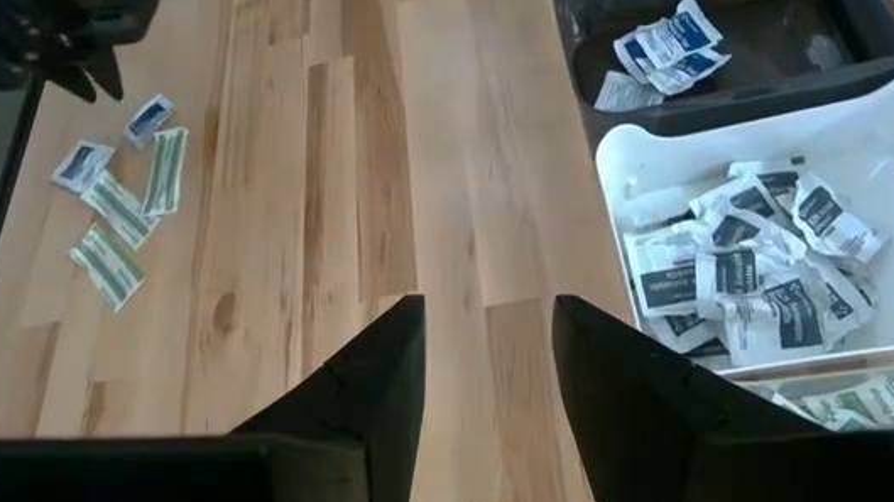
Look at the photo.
If the camera rolled a half turn around its lens axis, which side of the image would the white bin at (886, 142) be on, right or left?
left
Suppose the image is cut down the middle and the two halves trade places. Would the part of the white bin at (886, 142) then sit in the right-hand half?
no
If this photo were flipped left-to-right, on which side would the white packet at (842, 237) appear, left or right?
left
If I draw an arrow from the gripper to the white packet at (842, 237), does it point left or right?
right
